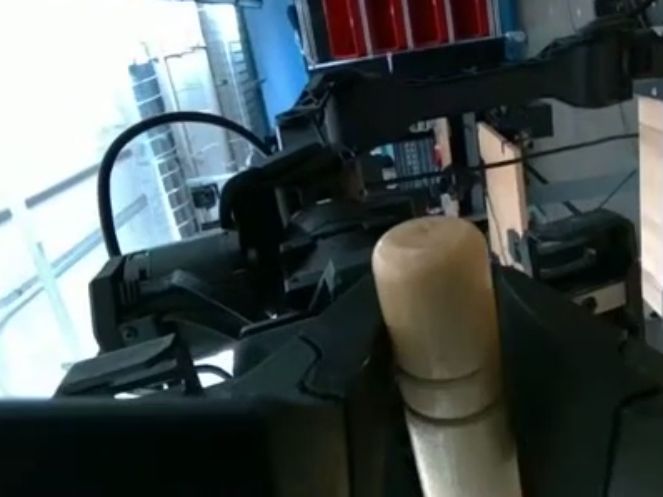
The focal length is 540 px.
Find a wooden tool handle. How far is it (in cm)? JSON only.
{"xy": [430, 256], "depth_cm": 7.9}
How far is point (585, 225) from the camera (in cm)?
18.6
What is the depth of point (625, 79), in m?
0.581
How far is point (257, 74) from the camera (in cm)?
504.6
